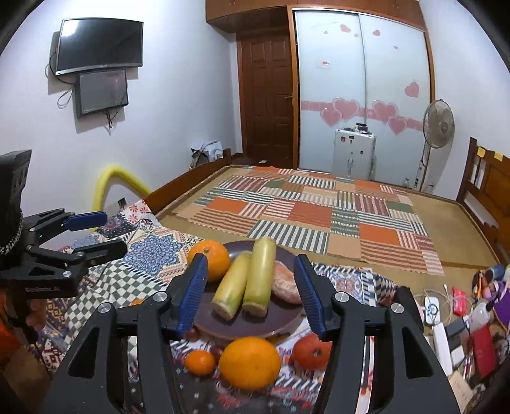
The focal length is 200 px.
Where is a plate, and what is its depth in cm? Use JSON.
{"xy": [282, 319], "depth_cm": 21.8}
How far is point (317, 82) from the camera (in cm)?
159.3
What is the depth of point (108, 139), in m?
1.04
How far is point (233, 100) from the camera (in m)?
2.57
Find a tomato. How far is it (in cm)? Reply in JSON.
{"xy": [310, 353], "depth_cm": 15.7}
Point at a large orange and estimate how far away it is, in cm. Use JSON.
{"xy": [216, 253], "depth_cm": 27.9}
